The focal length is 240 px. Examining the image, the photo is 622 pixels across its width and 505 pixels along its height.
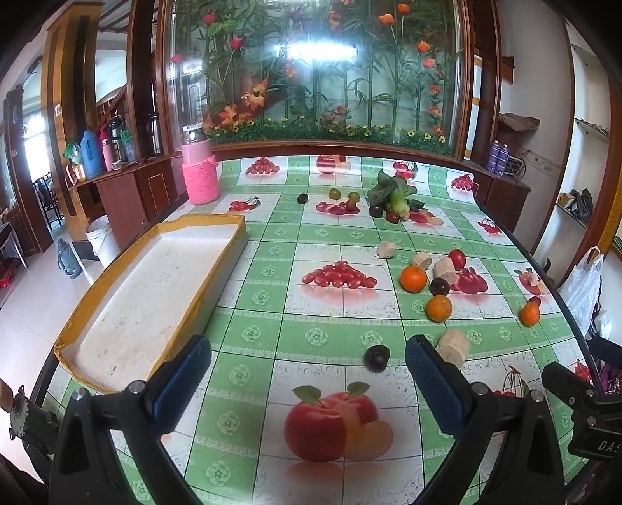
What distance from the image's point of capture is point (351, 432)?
0.158 m

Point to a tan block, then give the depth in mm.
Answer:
[451, 352], 186 mm

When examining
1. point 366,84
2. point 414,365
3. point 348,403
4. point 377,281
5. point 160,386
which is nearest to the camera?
point 160,386

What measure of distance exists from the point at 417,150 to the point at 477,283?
118.0 centimetres

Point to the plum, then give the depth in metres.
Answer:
[376,357], 0.197 metres

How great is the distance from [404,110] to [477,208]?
949 millimetres

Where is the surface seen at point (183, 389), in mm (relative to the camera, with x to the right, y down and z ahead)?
(-49, 48, 76)

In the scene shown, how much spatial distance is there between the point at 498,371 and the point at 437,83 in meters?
1.523

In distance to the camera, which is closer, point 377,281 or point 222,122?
point 377,281

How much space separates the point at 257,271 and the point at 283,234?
96 mm

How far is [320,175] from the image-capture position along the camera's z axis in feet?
1.913

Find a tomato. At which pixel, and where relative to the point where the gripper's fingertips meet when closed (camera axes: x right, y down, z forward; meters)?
[457, 258], offset (0.227, -0.048, 0.179)

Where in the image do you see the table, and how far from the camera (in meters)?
(331, 338), 0.235 meters

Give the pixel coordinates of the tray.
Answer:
(128, 311)

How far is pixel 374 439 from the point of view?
152 millimetres

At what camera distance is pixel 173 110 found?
1029 mm

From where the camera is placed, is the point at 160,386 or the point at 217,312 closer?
the point at 160,386

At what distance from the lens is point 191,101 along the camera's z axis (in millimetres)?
1034

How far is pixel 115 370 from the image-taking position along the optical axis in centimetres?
18.0

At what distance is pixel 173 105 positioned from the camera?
1007 mm

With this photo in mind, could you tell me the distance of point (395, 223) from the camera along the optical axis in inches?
16.76

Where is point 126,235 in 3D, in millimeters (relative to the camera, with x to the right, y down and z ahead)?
(-1293, -232, 1339)
